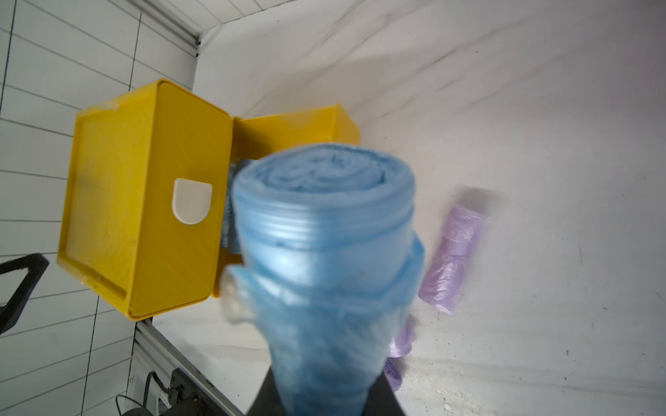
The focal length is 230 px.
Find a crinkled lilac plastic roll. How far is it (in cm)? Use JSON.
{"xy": [463, 226], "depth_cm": 23.9}
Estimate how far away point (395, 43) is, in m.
0.329
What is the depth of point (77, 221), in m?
0.273
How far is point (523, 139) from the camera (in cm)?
24.7
